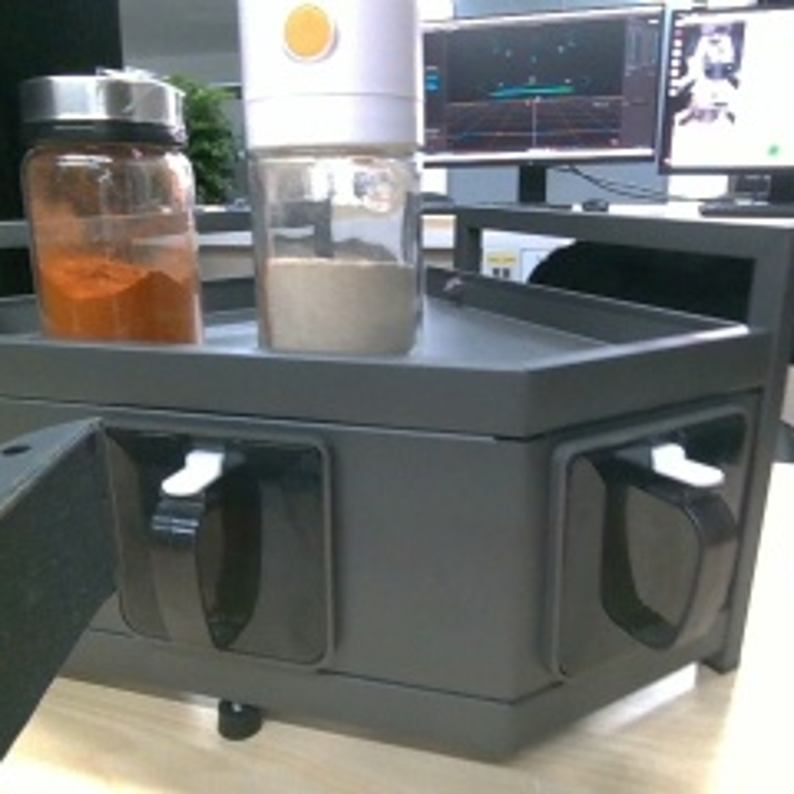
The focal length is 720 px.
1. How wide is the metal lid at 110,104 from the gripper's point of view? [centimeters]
Around 2.3 cm across.
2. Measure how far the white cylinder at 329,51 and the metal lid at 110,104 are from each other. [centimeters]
Roughly 8.4 cm.
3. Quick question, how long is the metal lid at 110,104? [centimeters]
It's about 5.6 cm long.
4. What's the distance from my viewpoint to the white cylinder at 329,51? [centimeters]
That's 22.6 cm.
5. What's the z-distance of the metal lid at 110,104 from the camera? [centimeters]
I'd say 25.3 cm.
